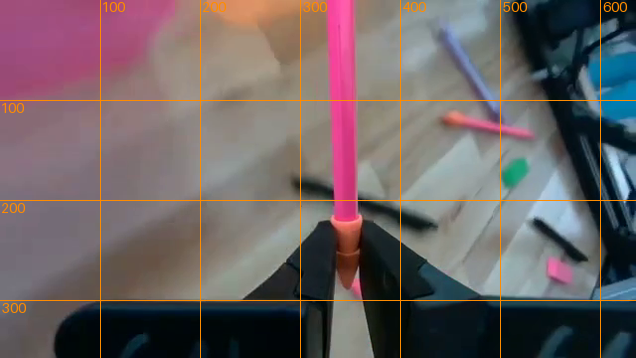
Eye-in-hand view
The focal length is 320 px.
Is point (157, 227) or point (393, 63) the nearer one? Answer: point (157, 227)
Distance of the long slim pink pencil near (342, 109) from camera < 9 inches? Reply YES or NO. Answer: YES
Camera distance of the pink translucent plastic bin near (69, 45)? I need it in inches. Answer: 6.3 inches
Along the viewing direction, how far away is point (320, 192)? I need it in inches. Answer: 9.0 inches
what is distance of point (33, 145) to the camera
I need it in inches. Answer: 5.8 inches
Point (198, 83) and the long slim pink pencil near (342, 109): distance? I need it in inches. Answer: 5.2 inches
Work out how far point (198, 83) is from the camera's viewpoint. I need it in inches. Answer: 7.6 inches
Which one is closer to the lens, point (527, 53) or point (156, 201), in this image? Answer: point (156, 201)
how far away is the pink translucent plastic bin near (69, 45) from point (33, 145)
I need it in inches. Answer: 2.1 inches
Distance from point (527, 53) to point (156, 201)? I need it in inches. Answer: 19.2 inches
